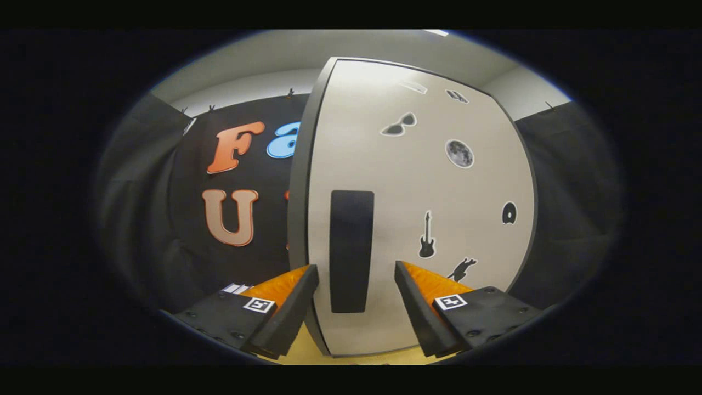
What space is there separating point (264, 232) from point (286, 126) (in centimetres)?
67.4

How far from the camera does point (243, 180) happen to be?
803mm

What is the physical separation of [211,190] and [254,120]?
555 millimetres

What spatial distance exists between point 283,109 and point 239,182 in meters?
0.57

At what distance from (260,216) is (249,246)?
0.19 m

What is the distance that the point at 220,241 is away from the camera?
29.73 inches

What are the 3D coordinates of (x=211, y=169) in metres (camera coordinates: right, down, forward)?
(-0.858, -0.240, 0.802)

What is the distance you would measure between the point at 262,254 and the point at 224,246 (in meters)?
0.25

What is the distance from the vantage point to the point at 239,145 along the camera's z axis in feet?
2.75

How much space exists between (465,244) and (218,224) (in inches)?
41.56

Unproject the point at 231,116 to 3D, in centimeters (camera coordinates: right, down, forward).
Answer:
(-86.5, -70.8, 88.2)

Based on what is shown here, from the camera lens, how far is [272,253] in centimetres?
77.6

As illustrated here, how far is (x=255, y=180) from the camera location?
0.81 m

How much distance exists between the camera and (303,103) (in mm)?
920

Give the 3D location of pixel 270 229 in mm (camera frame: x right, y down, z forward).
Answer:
(-403, 136, 783)

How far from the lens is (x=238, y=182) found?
2.623 feet

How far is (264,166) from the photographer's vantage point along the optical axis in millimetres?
821

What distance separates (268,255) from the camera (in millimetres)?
774
